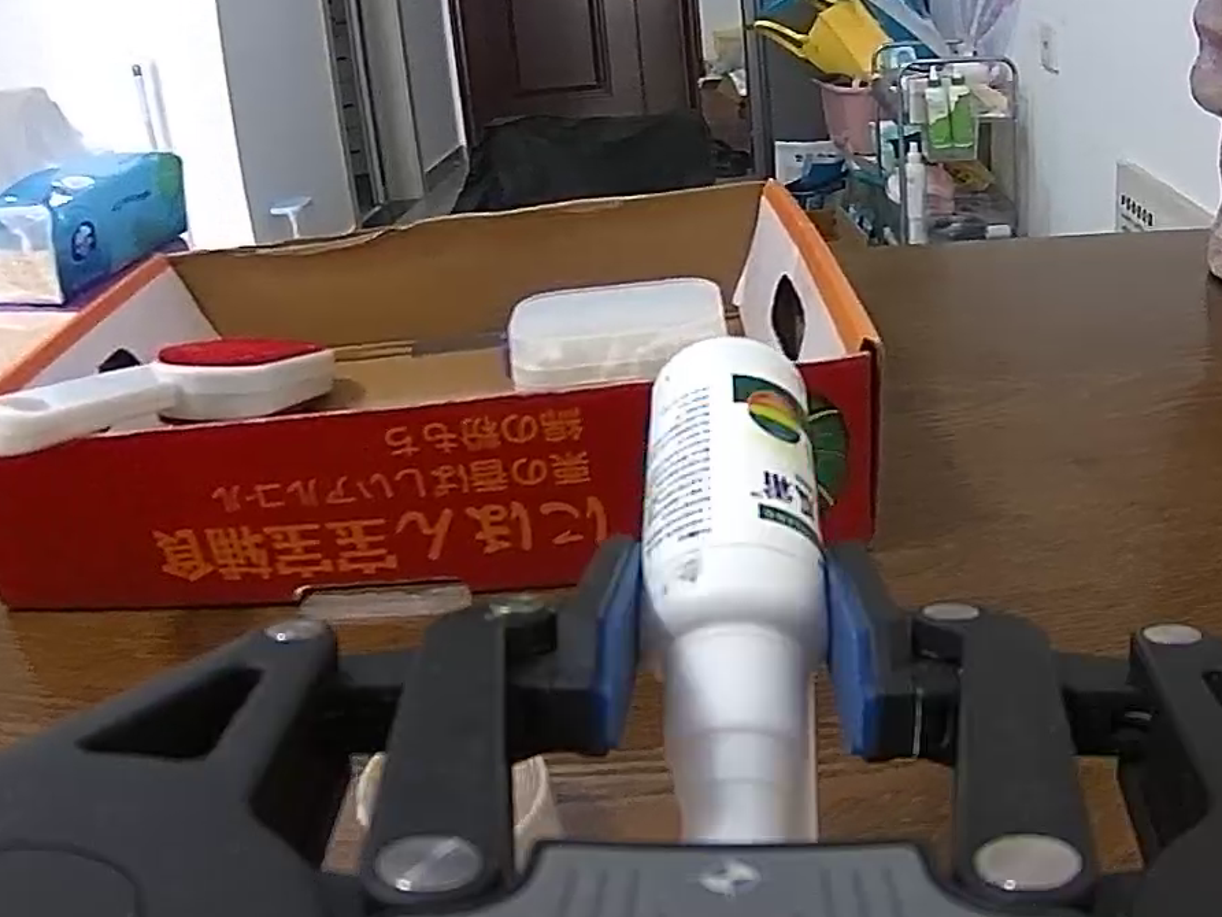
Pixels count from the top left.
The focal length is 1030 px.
Q: Figure out the length of the white lidded container.
A: 6.4 cm
Q: Report the point-to-point distance between the red-orange cardboard box seen at (402, 528) and the white bottle seen at (730, 528).
A: 19.6 cm
Q: Which is nearer to the camera, would you say: the red-orange cardboard box or the white bottle?
A: the white bottle
